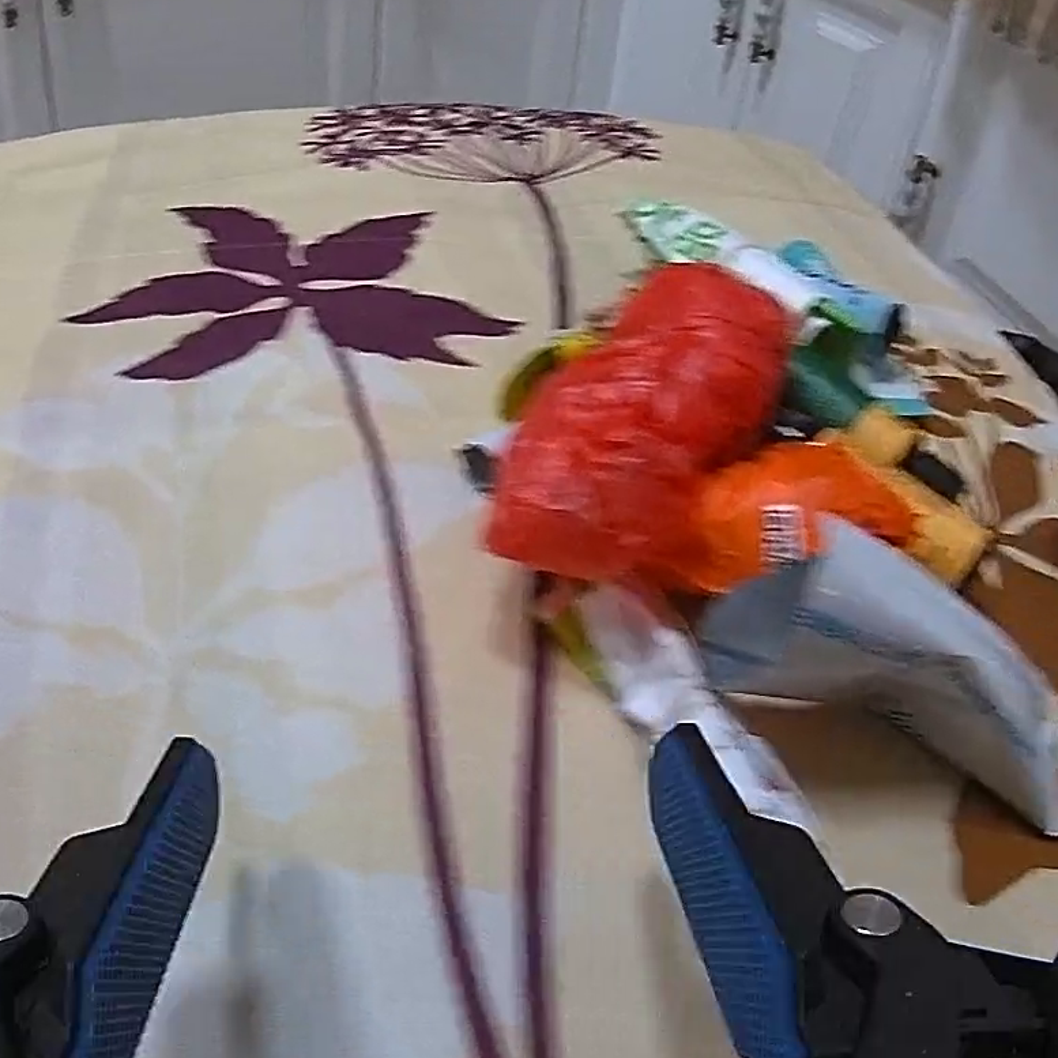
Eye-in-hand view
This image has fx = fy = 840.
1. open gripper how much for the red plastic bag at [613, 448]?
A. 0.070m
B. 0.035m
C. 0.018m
B. 0.035m
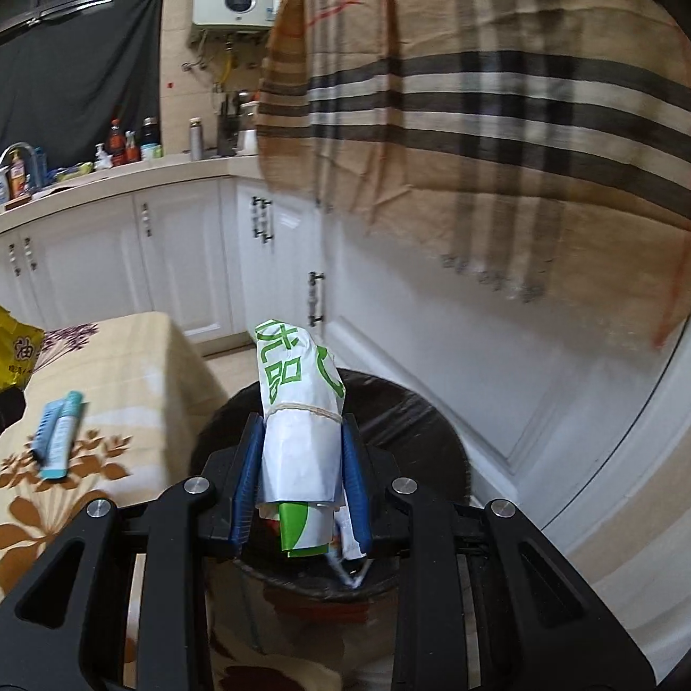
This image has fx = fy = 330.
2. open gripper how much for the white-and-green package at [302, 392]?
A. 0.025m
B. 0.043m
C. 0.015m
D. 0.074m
A. 0.025m
